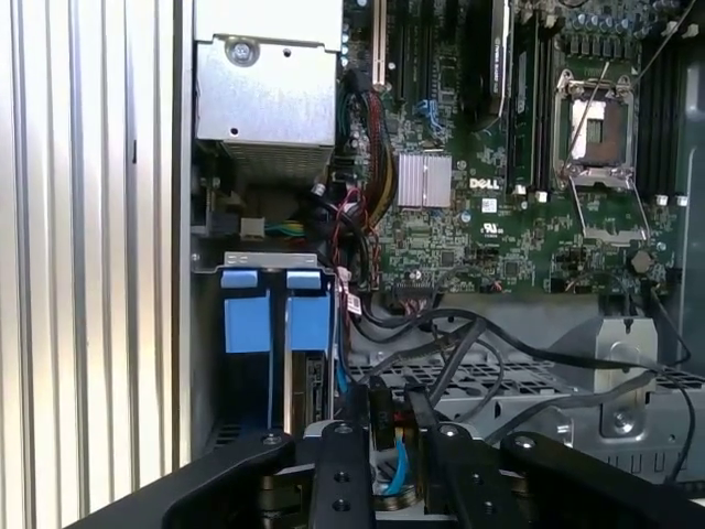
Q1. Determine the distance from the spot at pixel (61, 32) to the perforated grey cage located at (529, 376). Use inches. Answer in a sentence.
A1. The estimated distance from the perforated grey cage located at (529, 376) to the spot at pixel (61, 32) is 17.5 in.

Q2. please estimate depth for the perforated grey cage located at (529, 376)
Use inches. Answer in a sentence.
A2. In camera coordinates, the perforated grey cage located at (529, 376) has a depth of 13.2 in.

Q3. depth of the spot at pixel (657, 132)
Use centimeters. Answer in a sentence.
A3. Measured from the camera, the spot at pixel (657, 132) is 38.2 cm away.

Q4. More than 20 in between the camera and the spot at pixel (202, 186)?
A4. nope

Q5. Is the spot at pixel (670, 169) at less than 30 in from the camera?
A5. yep

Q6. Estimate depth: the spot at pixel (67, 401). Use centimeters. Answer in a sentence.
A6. The depth of the spot at pixel (67, 401) is 34.0 cm.

